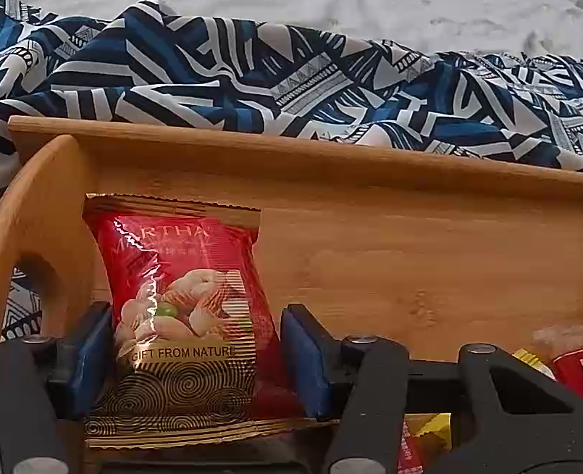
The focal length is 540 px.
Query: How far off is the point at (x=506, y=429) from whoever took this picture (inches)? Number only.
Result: 2.8
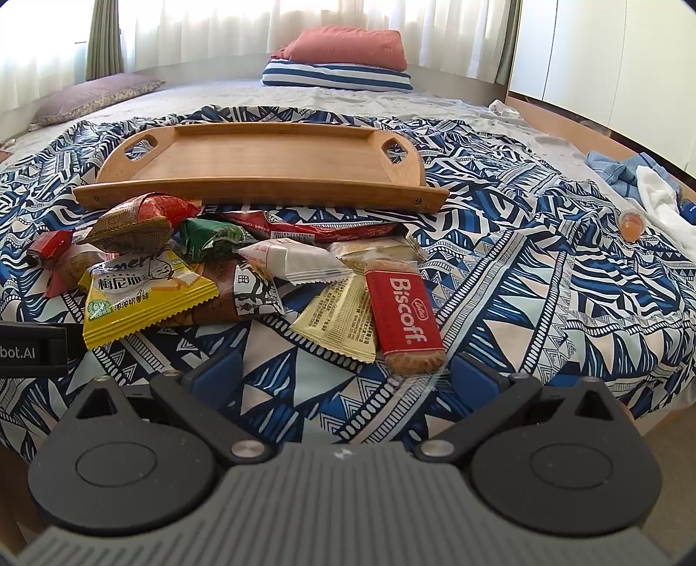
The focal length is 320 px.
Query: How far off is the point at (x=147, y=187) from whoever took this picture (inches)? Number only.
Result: 9.9
